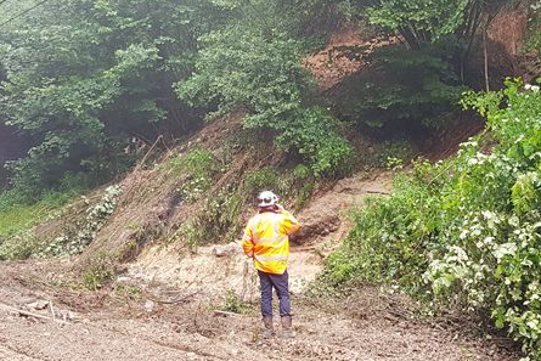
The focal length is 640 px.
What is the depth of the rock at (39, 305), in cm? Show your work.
Endpoints: (25, 306), (49, 303)
Actual size: about 35.3 cm
Size in the image = sqrt((49 - 25)^2 + (306 - 303)^2) = 24 px
Distance from the camera = focal length * actual size / size in the image = 640 * 35.3 / 24 = 941.3 cm
